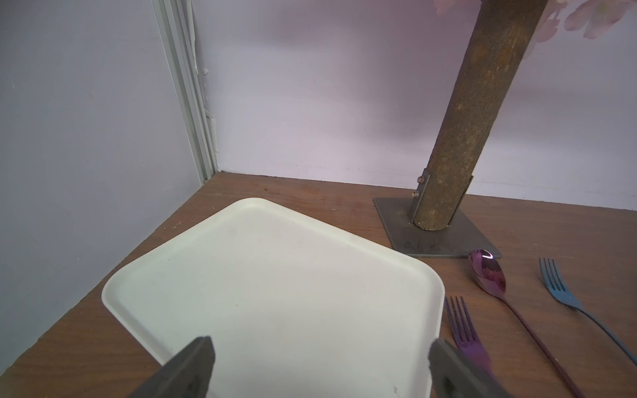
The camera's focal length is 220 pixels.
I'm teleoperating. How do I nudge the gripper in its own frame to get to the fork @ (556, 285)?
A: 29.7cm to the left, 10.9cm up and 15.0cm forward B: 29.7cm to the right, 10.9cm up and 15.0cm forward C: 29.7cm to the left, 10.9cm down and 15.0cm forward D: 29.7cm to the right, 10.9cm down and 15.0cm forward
D
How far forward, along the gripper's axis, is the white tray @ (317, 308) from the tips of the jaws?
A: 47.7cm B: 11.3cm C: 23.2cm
B
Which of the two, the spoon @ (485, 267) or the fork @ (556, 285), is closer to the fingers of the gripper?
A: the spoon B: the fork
A
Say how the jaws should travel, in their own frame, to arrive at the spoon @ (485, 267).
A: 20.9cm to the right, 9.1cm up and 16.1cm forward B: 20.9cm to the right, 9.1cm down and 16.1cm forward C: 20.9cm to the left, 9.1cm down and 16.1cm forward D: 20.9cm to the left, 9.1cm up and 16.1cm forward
B
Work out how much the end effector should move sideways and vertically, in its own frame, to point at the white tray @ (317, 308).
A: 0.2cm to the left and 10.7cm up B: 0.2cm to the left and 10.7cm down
B
